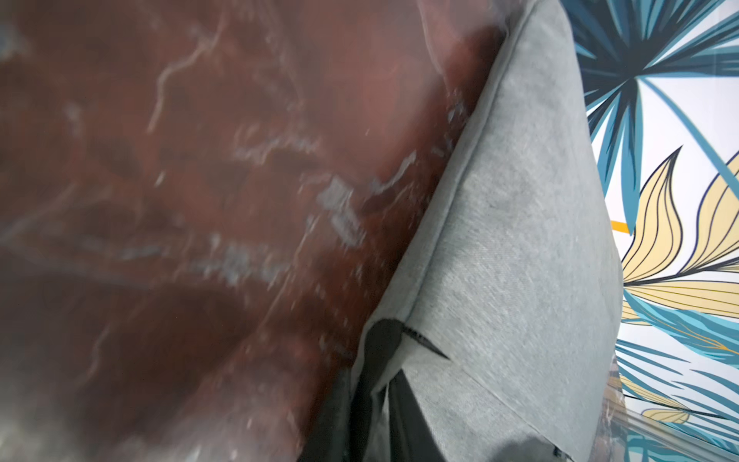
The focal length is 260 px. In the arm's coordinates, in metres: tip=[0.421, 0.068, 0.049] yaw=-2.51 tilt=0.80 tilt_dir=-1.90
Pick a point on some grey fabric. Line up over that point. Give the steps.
Grey fabric: pixel (506, 281)
Going straight down, the gripper lands at: (328, 347)
Gap right in the image ≈ 0.081 m
Gap up in the image ≈ 0.024 m
Image right, in the arm's axes = (cos(yaw), sin(yaw)) = (cos(-2.51), sin(-2.51)) = (-0.807, -0.590)
Image up, in the arm's axes = (-sin(yaw), cos(yaw)) = (0.590, -0.807)
Move = gap right * image right + gap up * image up = 0.081 * (-0.807, -0.590) + 0.024 * (0.590, -0.807) = (-0.051, -0.067) m
New position = tip + move = (0.421, 0.068) + (-0.051, -0.067) = (0.370, 0.001) m
Distance to move = sqrt((-0.051)^2 + (-0.067)^2) = 0.084 m
Lined up already (within 0.02 m)? 0.084 >= 0.02, so no
